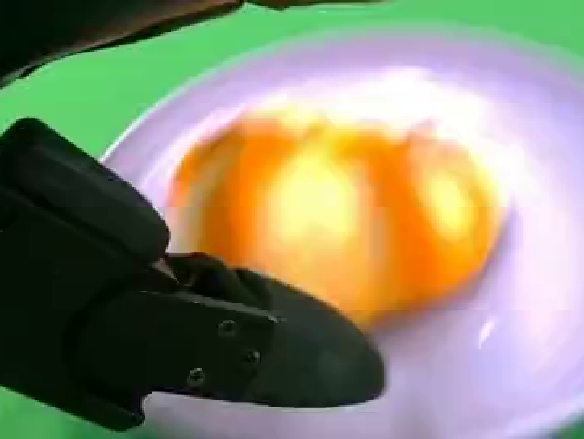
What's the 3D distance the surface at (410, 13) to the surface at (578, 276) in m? Roughly 0.200 m
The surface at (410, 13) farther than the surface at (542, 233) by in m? Roughly 0.133 m
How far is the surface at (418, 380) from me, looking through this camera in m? Roughly 0.182 m
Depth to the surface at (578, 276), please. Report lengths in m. Roughly 0.198 m
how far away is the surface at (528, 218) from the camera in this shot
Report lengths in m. Roughly 0.219 m
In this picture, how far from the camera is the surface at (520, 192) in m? Roughly 0.228 m
